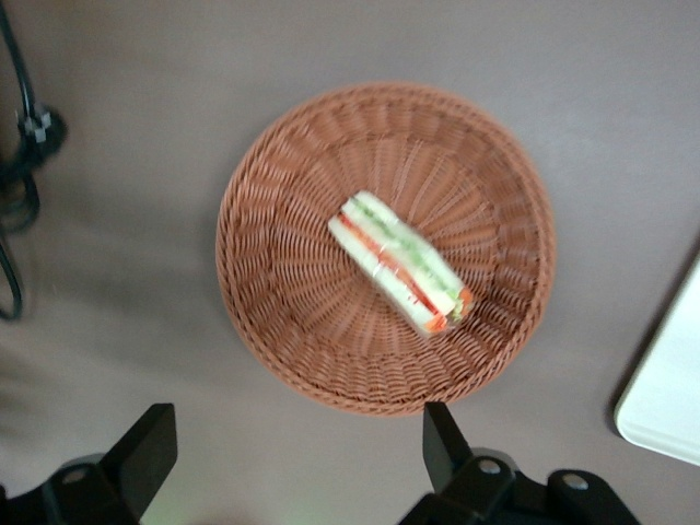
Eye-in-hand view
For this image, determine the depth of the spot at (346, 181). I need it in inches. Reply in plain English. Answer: Its depth is about 15.5 inches.
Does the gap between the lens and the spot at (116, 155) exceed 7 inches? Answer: Yes
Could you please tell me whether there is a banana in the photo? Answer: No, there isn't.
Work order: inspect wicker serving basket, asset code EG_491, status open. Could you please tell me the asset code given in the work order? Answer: The asset code is EG_491.
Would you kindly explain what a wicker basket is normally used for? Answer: It is normally used for holding, carrying or serving items such as bread or fruit.
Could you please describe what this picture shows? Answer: The picture looks down on a sandwich in a round woven basket on a grey surface, with black gripper parts at the bottom, a dark cable at the left and part of a white object at the right.
